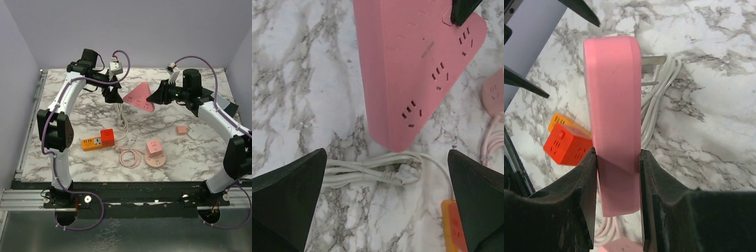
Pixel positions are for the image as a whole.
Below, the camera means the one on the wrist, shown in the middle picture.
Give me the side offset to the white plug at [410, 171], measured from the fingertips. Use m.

For the white plug at [410, 171]: 0.028m to the right.

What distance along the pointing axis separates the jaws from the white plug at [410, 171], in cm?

It's 6.4cm.

